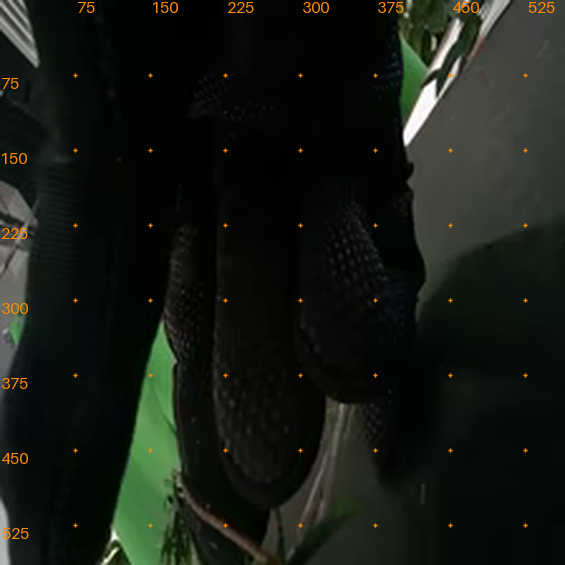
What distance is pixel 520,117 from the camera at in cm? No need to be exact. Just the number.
12
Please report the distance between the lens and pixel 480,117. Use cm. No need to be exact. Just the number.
16
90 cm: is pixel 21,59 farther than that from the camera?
yep
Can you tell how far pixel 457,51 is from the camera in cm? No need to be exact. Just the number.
27
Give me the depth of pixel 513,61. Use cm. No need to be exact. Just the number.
15
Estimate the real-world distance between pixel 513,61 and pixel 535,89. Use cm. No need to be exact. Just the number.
4
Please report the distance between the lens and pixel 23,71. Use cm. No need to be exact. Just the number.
220
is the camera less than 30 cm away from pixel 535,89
yep
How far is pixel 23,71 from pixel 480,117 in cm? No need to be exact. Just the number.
305
